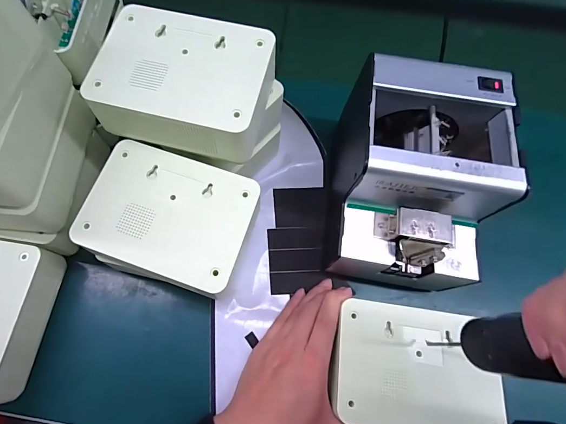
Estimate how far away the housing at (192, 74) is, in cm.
29.5
